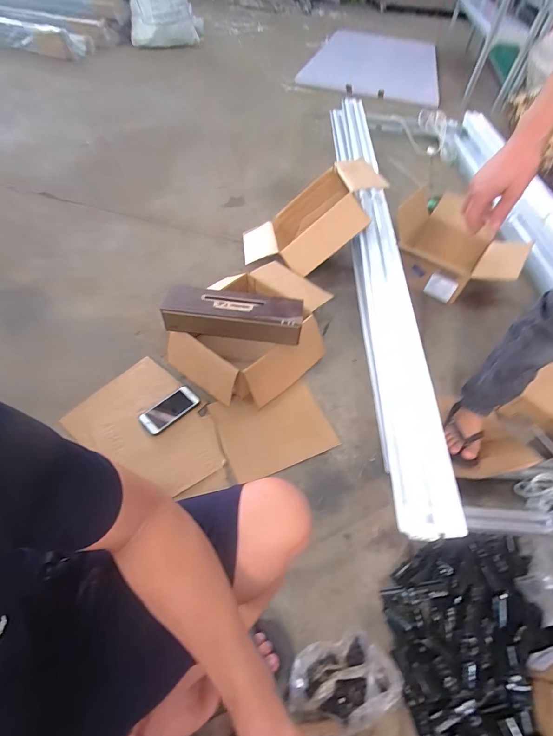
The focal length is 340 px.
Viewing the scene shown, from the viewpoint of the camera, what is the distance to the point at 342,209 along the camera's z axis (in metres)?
1.140

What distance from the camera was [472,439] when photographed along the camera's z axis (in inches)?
34.60

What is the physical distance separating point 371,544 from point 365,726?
30.1 centimetres

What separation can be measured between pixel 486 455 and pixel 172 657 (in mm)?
845

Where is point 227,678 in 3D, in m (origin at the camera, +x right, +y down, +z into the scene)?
(-0.049, 0.308, 0.335)

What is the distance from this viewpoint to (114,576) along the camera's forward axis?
451 mm

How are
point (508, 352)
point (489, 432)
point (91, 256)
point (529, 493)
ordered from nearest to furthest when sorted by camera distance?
point (508, 352)
point (529, 493)
point (489, 432)
point (91, 256)

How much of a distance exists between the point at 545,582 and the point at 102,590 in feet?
2.564

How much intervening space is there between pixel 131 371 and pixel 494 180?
39.71 inches

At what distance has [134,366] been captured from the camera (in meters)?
1.078

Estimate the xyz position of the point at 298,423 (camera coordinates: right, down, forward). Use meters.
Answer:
(0.061, 0.157, 0.956)

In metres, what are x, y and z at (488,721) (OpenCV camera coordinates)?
(0.361, 0.604, 0.575)

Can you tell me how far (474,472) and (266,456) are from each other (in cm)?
51.9

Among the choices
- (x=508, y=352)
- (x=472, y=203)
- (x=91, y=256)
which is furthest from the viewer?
(x=91, y=256)

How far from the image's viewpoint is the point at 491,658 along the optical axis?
61.8 cm

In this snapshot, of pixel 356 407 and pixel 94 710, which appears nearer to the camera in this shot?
pixel 94 710

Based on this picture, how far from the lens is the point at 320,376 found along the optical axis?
3.508 ft

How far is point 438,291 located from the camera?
4.269ft

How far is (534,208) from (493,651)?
1.596m

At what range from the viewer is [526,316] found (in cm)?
72.4

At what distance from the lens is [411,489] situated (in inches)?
28.56

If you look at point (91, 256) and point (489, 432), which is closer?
point (489, 432)

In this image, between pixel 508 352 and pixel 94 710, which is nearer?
pixel 94 710
